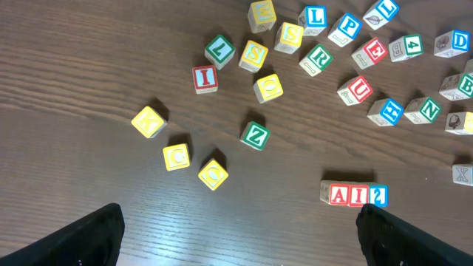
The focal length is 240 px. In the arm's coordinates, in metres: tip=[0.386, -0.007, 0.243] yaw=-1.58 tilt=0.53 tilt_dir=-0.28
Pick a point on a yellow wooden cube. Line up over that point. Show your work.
Yellow wooden cube: pixel (212, 174)
Spot straight below the gripper: (211, 167)
Error right in the picture ≈ 0.001 m
Error up in the picture ≈ -0.010 m
Picture right, in the arm's axes = (cos(yaw), sin(yaw)) = (cos(-1.58), sin(-1.58)) = (-0.009, -1.000)
Picture up, in the arm's axes = (-sin(yaw), cos(yaw)) = (1.000, -0.009)
Move = error right * picture right + error up * picture up = 0.001 * (-0.009, -1.000) + (-0.010) * (1.000, -0.009) = (-0.010, -0.001) m
Goal = tip + move = (0.386, -0.007) + (-0.010, -0.001) = (0.376, -0.008) m
Length of the move = sqrt((-0.010)^2 + (-0.001)^2) = 0.010 m
Lined up already (within 0.02 m)? 0.010 < 0.02, so yes
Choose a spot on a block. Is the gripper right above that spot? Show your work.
Block: pixel (148, 122)
Spot straight below the gripper: (211, 167)
Error right in the picture ≈ -0.081 m
Error up in the picture ≈ 0.057 m
Picture right, in the arm's axes = (cos(yaw), sin(yaw)) = (cos(-1.58), sin(-1.58)) = (-0.009, -1.000)
Picture up, in the arm's axes = (-sin(yaw), cos(yaw)) = (1.000, -0.009)
Move = error right * picture right + error up * picture up = -0.081 * (-0.009, -1.000) + 0.057 * (1.000, -0.009) = (0.058, 0.080) m
Goal = tip + move = (0.386, -0.007) + (0.058, 0.080) = (0.444, 0.073) m
Length of the move = sqrt(0.058^2 + 0.080^2) = 0.099 m
Lined up (within 0.02 m)? 0.099 >= 0.02, so no
